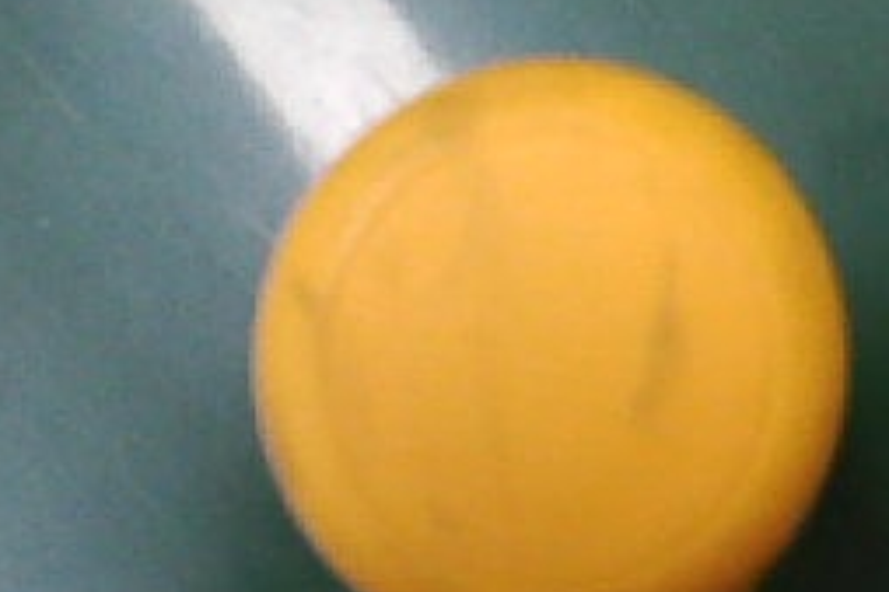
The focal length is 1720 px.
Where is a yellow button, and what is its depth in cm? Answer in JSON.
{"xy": [554, 317], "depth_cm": 11.3}
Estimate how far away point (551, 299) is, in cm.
11.3
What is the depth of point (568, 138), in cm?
11.5
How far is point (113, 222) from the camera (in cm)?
18.0
